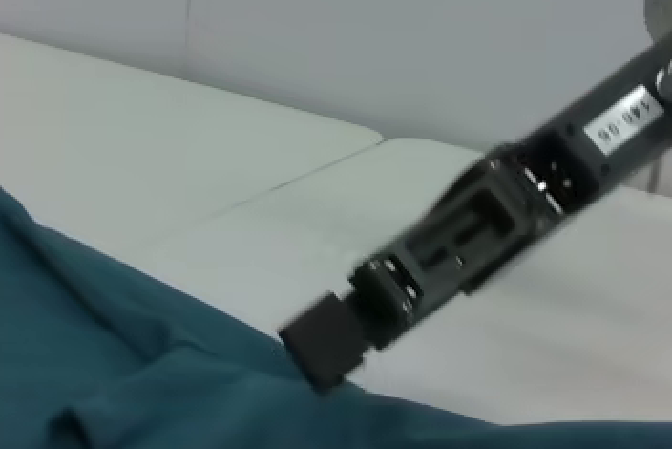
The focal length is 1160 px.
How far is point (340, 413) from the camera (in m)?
0.433
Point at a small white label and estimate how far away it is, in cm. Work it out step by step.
Position in the image: (636, 111)
Edge pixels: (595, 142), (654, 98)
Span in the image = √((654 − 595)² + (142 − 98)²) = 74 px
Real span ≈ 2.6 cm
Distance from the camera = focal length × real span / span in the image = 1160 × 2.6 / 74 = 40.8 cm
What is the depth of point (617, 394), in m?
0.492
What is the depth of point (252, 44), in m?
0.935
